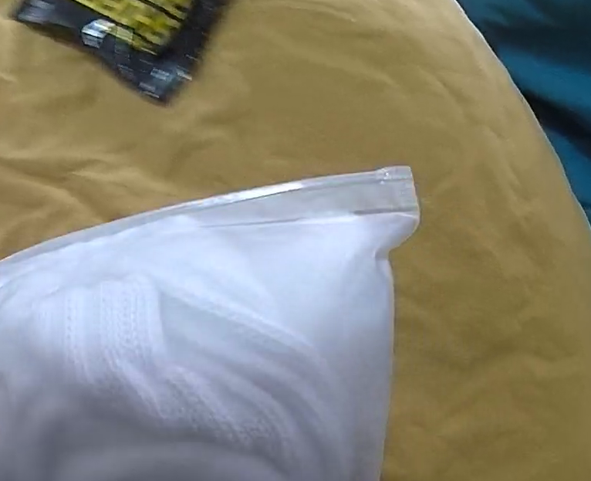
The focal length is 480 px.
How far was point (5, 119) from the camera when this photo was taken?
227 mm

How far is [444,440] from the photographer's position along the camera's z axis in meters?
0.199

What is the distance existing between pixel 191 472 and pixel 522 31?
14.58 inches

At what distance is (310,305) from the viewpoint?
0.086m

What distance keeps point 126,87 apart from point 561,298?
0.241 metres

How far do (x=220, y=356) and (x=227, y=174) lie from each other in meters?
0.146

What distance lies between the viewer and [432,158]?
213mm

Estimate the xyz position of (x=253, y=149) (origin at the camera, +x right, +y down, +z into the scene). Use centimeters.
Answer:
(-1.8, -4.2, 21.7)

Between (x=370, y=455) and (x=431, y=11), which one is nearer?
(x=370, y=455)

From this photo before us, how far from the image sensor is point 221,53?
224 millimetres

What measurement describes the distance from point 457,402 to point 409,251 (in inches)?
2.81

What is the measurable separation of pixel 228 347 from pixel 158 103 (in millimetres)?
174

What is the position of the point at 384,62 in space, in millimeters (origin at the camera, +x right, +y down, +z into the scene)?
(47, -86, 219)

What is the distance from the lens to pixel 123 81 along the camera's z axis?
0.737 feet

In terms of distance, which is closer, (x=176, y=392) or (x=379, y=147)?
(x=176, y=392)

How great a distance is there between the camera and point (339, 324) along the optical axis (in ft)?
0.282

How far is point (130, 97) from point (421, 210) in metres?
0.150

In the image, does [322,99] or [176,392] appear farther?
[322,99]

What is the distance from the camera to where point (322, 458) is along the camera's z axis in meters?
0.081

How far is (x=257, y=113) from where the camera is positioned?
21.9 centimetres

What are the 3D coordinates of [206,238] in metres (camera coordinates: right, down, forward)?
(-0.017, -0.001, 0.092)
